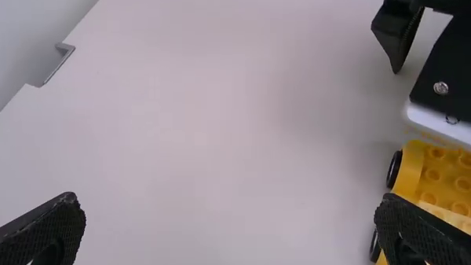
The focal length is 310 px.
Q: 10 cm forward along the gripper axis — would that still leave it short of the yellow car at [432, 183]? Return a boolean.
A: false
Q: The gripper needs to line up with the yellow car at [432, 183]; what side-to-side move does that take?
A: Something like 13 cm to the right.
